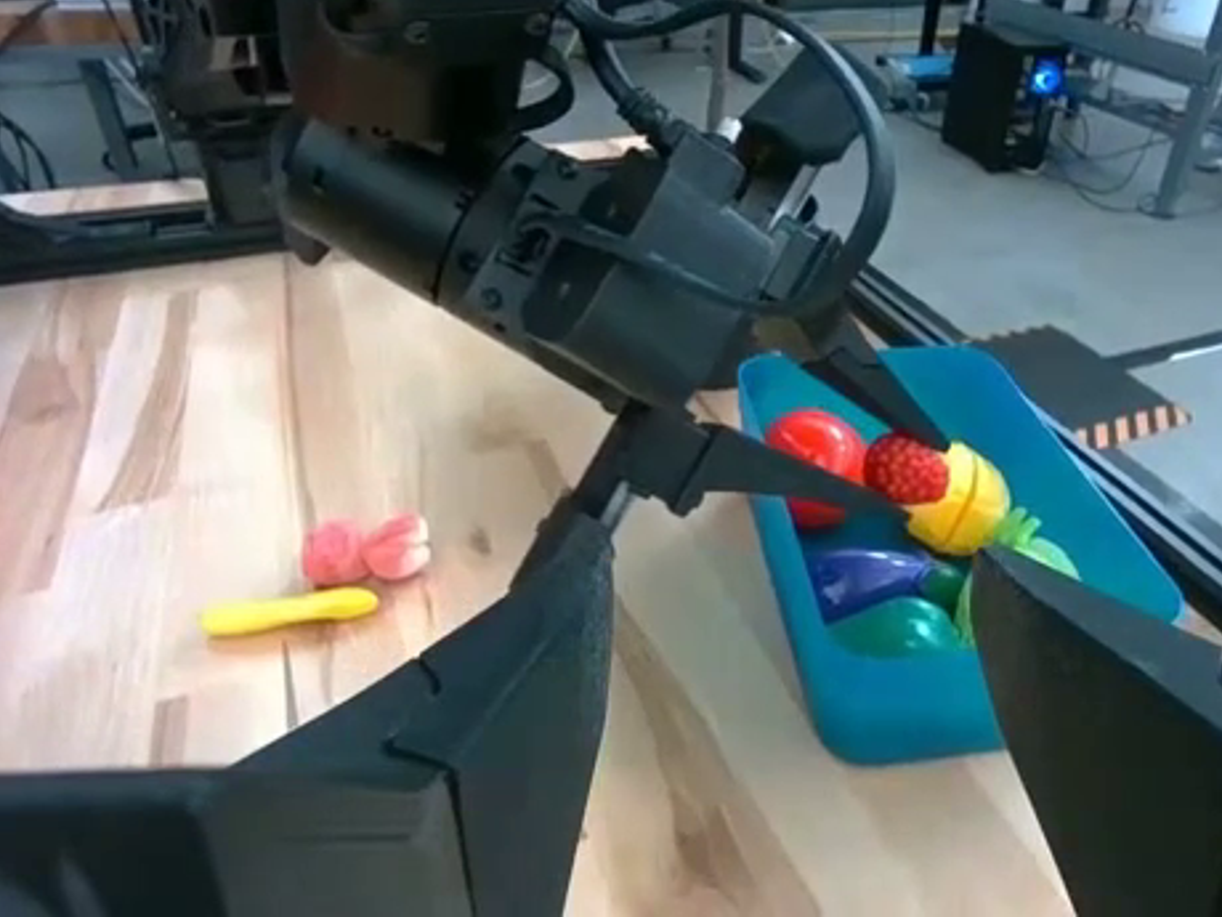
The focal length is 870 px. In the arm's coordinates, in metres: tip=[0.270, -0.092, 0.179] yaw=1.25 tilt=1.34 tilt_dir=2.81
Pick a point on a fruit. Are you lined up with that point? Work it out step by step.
Fruit: at (806, 434)
Going straight down, the gripper lands: below the image
Error right in the image ≈ 0.028 m
Error up in the image ≈ 0.244 m
Image right, in the arm's axes = (cos(yaw), sin(yaw)) = (cos(1.25), sin(1.25)) = (0.315, 0.949)
Image up, in the arm's axes = (-sin(yaw), cos(yaw)) = (-0.949, 0.315)
Move = error right * image right + error up * image up = 0.028 * (0.315, 0.949) + 0.244 * (-0.949, 0.315) = (-0.223, 0.103) m
Goal = tip + move = (0.270, -0.092) + (-0.223, 0.103) = (0.047, 0.011) m
Distance to move = sqrt((-0.223)^2 + 0.103^2) = 0.246 m
Lined up (within 0.02 m)? 0.246 >= 0.02, so no
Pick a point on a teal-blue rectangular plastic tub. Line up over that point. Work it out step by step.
Teal-blue rectangular plastic tub: at (901, 708)
Going straight down, the gripper lands: below the image
Error right in the image ≈ 0.050 m
Error up in the image ≈ 0.105 m
Image right, in the arm's axes = (cos(yaw), sin(yaw)) = (cos(1.25), sin(1.25)) = (0.315, 0.949)
Image up, in the arm's axes = (-sin(yaw), cos(yaw)) = (-0.949, 0.315)
Move = error right * image right + error up * image up = 0.050 * (0.315, 0.949) + 0.105 * (-0.949, 0.315) = (-0.084, 0.081) m
Goal = tip + move = (0.270, -0.092) + (-0.084, 0.081) = (0.186, -0.011) m
Distance to move = sqrt((-0.084)^2 + 0.081^2) = 0.117 m
Already lined up (within 0.02 m)? 0.117 >= 0.02, so no
